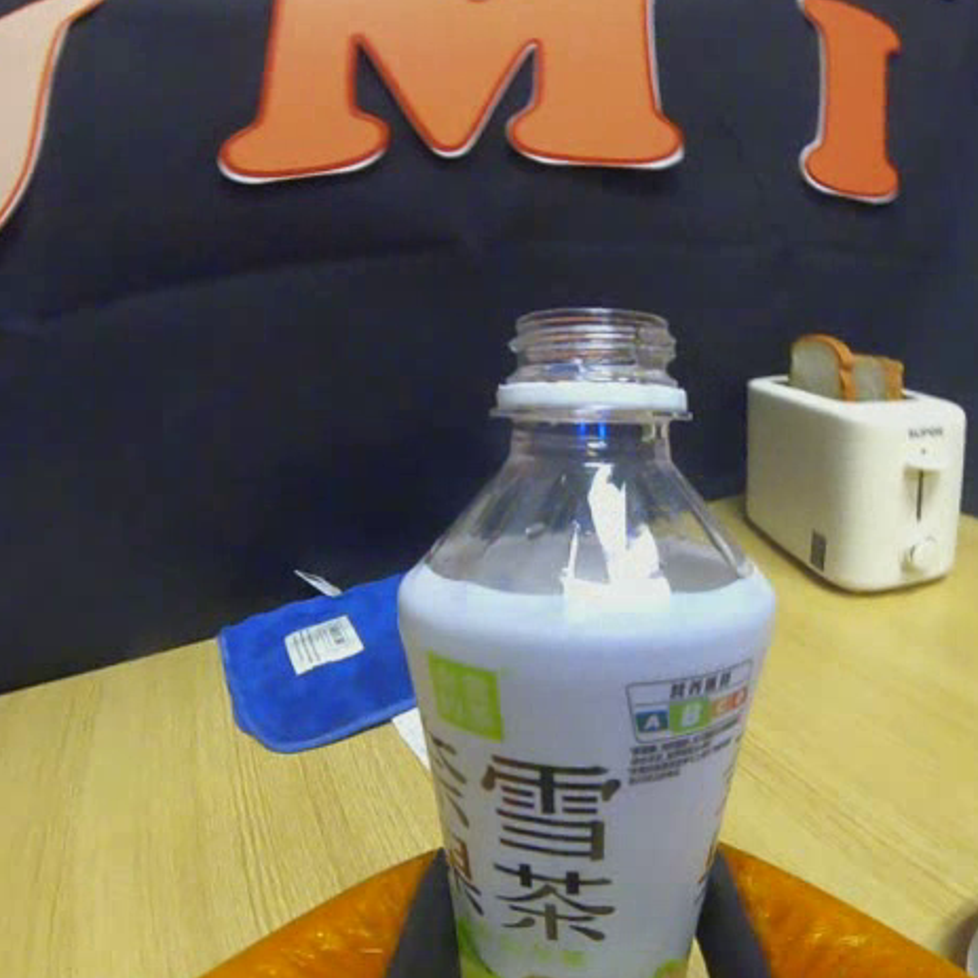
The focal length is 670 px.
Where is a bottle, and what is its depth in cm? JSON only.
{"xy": [586, 731], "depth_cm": 8.6}
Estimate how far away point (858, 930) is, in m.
0.10
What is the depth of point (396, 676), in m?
0.43
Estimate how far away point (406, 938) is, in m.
0.10
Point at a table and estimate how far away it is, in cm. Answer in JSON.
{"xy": [62, 858], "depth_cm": 28.1}
